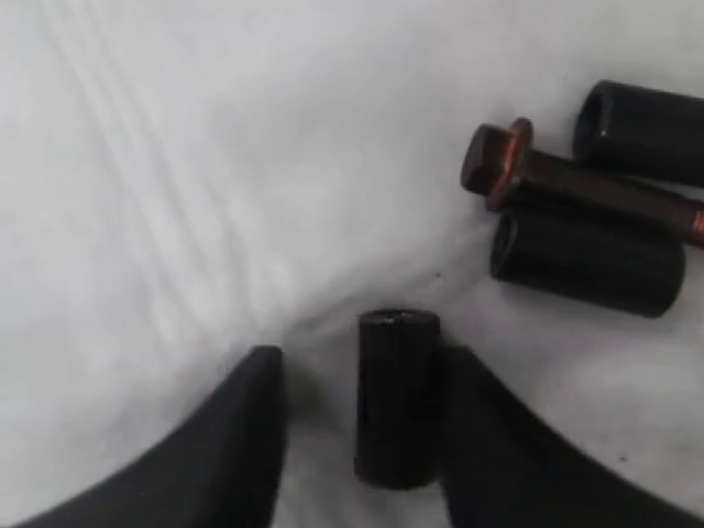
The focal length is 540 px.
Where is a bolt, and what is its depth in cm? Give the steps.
Location: (502, 169)
Edges: (467, 157), (678, 194)
Apparent size = sqrt((678 - 467)^2 + (194 - 157)^2) = 214 px
Real size ≈ 4.3 cm
Distance = focal length * real size / apparent size = 540 * 4.3 / 214 = 10.9 cm
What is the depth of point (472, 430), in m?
0.088
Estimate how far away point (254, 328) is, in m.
0.131
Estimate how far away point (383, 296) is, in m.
0.128
